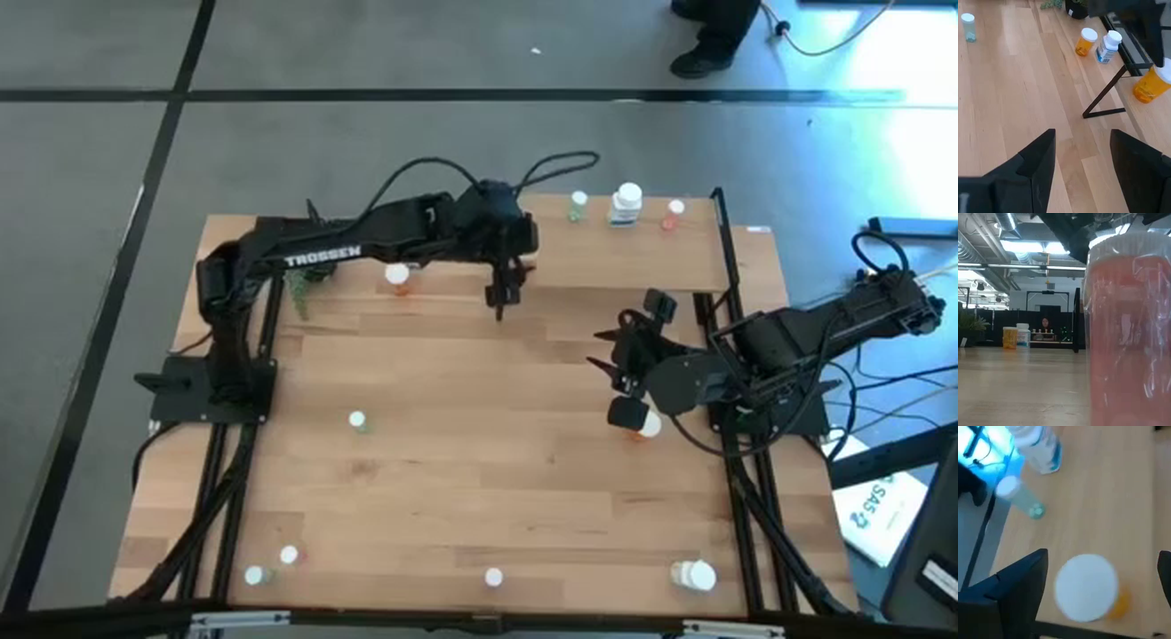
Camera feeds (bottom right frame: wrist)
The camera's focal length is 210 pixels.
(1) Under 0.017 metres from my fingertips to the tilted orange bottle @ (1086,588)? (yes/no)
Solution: No
